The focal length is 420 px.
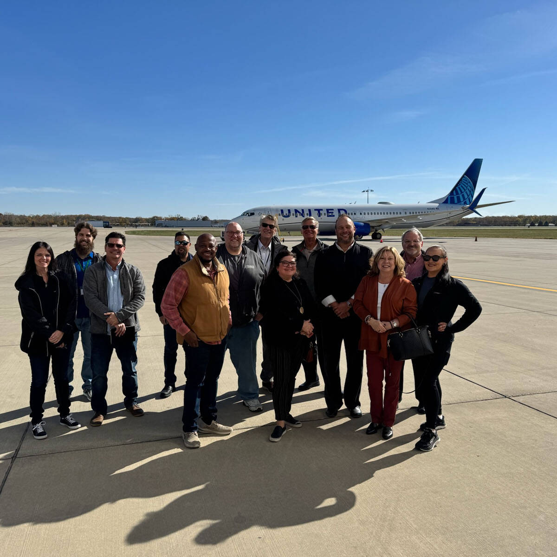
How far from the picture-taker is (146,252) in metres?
24.4

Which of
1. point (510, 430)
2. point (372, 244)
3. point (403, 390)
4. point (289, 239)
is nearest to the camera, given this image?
point (510, 430)

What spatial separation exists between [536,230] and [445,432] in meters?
82.8

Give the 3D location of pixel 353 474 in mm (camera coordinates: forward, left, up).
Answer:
(3221, -585, -1521)

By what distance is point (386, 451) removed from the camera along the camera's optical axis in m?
3.59

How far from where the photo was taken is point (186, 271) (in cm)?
362

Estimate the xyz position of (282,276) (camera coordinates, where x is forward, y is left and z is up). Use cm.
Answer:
(403, -4, 2)

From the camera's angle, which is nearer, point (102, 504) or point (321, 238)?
point (102, 504)

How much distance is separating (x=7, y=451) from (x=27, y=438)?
0.23 metres

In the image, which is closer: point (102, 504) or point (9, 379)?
point (102, 504)

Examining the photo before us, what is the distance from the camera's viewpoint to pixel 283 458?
3457 mm

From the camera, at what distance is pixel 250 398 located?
450cm

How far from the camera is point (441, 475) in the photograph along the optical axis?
3.20m

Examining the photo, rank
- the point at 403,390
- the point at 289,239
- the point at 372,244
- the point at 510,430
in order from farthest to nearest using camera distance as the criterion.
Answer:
the point at 289,239
the point at 372,244
the point at 403,390
the point at 510,430

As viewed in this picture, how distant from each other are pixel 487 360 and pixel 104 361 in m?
4.97

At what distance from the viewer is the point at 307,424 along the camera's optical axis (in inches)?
163

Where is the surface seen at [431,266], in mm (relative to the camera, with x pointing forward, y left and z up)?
(3863, -1423, 114)

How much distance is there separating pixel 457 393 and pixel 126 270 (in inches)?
154

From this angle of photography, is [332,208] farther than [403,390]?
Yes

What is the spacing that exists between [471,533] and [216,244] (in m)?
3.04

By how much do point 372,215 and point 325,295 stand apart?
40.4 metres

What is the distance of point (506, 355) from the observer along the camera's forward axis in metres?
6.00

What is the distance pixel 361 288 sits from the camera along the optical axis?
407 centimetres
